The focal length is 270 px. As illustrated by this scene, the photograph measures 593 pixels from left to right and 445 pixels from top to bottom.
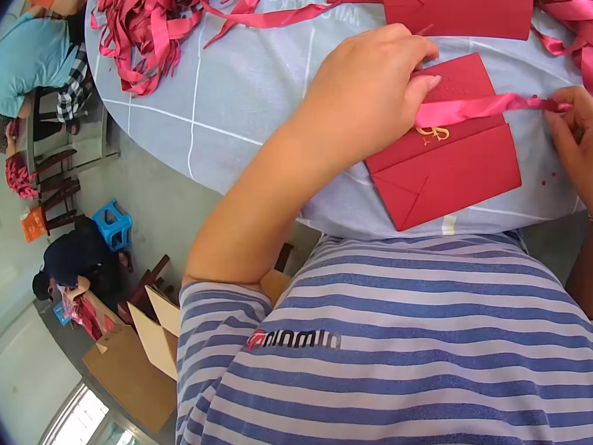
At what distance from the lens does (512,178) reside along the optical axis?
195 millimetres

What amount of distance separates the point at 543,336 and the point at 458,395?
3.17 inches

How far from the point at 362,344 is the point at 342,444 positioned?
2.67 inches

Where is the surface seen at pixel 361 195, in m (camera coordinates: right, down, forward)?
(0.064, -0.027, 0.264)

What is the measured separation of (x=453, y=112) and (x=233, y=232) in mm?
206

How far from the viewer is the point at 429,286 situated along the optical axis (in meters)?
0.17

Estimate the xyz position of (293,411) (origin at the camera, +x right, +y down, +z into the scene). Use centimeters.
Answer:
(-0.9, 10.7, 12.8)

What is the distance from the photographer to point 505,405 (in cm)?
8.7

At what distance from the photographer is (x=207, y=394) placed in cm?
15.1

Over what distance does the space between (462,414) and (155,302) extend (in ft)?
2.40

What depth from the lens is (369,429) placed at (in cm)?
10.6

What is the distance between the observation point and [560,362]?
9.1 cm

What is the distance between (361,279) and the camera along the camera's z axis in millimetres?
190

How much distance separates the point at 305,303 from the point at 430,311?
8.8cm

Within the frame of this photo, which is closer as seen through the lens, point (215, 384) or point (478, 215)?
point (215, 384)

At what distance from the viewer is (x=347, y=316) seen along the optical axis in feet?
0.56

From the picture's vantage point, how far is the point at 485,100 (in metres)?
0.17

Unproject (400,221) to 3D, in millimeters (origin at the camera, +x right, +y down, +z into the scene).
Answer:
(103, -1, 253)

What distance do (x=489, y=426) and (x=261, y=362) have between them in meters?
0.14
